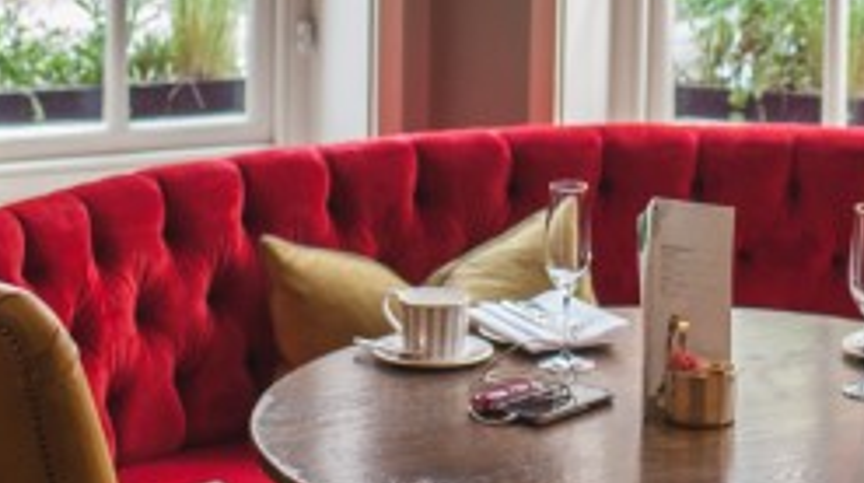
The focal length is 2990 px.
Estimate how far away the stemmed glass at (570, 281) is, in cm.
393.0
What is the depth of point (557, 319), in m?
4.105
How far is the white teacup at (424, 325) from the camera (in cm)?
397.7
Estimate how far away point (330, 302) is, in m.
4.539
